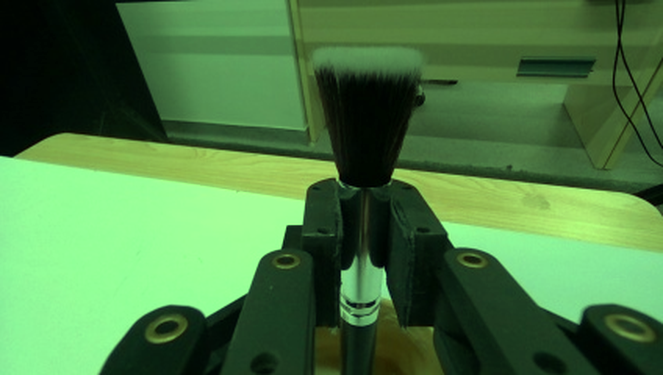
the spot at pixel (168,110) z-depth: 1.7 m
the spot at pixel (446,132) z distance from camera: 1.6 m
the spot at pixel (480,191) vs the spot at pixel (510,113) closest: The spot at pixel (480,191)
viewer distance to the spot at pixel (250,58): 1.4 m
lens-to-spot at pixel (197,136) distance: 1.7 m
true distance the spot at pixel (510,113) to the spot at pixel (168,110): 1.7 m
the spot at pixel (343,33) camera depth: 1.3 m
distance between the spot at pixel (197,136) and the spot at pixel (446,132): 1.2 m
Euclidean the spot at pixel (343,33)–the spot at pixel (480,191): 1.1 m
